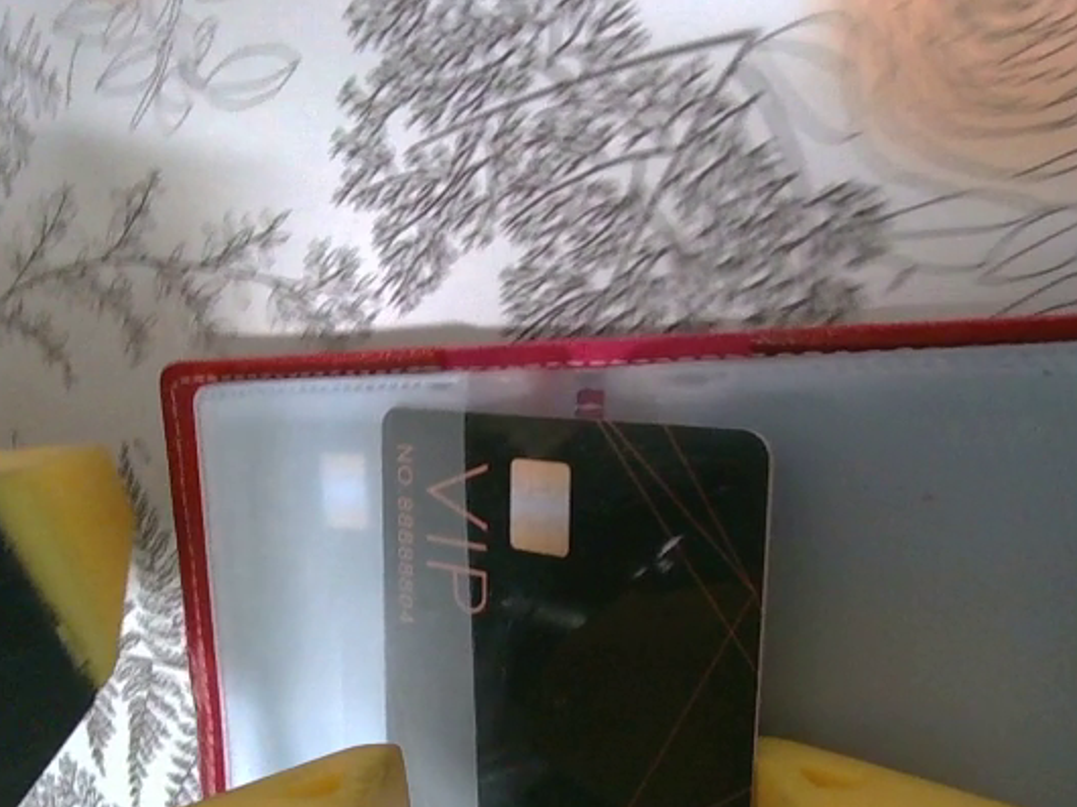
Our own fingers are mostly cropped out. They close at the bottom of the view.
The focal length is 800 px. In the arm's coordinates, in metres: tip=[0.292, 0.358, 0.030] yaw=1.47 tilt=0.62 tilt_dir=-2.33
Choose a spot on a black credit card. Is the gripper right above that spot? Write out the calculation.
Black credit card: pixel (596, 659)
Going straight down, the gripper lands at: (586, 764)
Error right in the picture ≈ 0.002 m
Error up in the picture ≈ 0.013 m
Picture right, in the arm's axes = (cos(yaw), sin(yaw)) = (cos(1.47), sin(1.47)) = (0.101, 0.995)
Picture up, in the arm's axes = (-sin(yaw), cos(yaw)) = (-0.995, 0.101)
Move = error right × picture right + error up × picture up = 0.002 × (0.101, 0.995) + 0.013 × (-0.995, 0.101) = (-0.013, 0.003) m
New position = tip + move = (0.292, 0.358) + (-0.013, 0.003) = (0.279, 0.361) m
Distance to move = √((-0.013)² + 0.003²) = 0.013 m
Lined up (within 0.02 m)? 0.013 < 0.02, so yes
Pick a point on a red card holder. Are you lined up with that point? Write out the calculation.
Red card holder: pixel (982, 557)
Going straight down, the gripper lands at: (586, 764)
Error right in the picture ≈ 0.041 m
Error up in the picture ≈ 0.027 m
Picture right, in the arm's axes = (cos(yaw), sin(yaw)) = (cos(1.47), sin(1.47)) = (0.101, 0.995)
Picture up, in the arm's axes = (-sin(yaw), cos(yaw)) = (-0.995, 0.101)
Move = error right × picture right + error up × picture up = 0.041 × (0.101, 0.995) + 0.027 × (-0.995, 0.101) = (-0.023, 0.044) m
New position = tip + move = (0.292, 0.358) + (-0.023, 0.044) = (0.269, 0.402) m
Distance to move = √((-0.023)² + 0.044²) = 0.050 m
Lined up (within 0.02 m)? 0.050 ≥ 0.02, so no
